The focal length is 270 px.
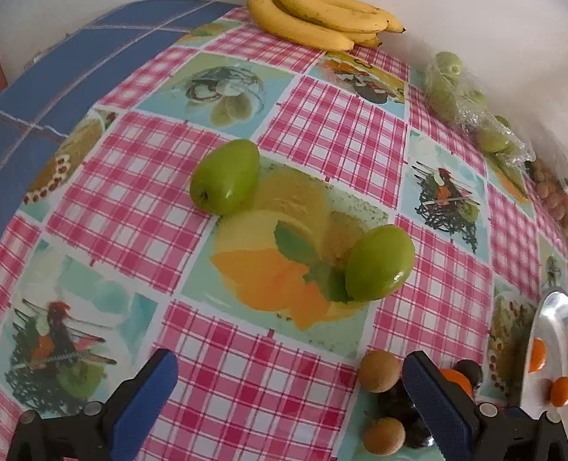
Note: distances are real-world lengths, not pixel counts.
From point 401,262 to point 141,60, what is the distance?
0.34 meters

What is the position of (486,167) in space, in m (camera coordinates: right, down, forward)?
(0.264, -0.095, 0.279)

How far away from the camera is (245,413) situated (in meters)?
0.13

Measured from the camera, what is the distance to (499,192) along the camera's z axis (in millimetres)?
266

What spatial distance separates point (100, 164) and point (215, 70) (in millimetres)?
150

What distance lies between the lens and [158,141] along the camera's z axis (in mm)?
193

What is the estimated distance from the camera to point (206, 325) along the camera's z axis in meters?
0.14

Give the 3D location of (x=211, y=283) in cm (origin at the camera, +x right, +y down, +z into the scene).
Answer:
(-4.4, 3.1, 15.5)

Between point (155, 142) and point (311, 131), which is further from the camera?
point (311, 131)

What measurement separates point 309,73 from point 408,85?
0.529ft

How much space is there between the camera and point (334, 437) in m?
0.13

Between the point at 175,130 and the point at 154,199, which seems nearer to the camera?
the point at 154,199

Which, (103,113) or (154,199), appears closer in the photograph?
(154,199)

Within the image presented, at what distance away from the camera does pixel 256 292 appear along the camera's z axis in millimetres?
159

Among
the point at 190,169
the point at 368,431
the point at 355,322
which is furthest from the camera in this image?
the point at 190,169

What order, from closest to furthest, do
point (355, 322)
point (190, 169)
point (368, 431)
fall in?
point (368, 431)
point (355, 322)
point (190, 169)

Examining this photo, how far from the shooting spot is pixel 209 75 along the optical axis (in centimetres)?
23.8

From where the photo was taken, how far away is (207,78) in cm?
23.6

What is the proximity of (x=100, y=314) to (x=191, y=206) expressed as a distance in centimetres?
9.2

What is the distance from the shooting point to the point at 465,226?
0.735ft

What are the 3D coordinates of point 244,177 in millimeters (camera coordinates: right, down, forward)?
(-24, -32, 161)

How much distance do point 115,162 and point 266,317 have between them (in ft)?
0.54

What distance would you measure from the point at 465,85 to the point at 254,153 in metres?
0.30
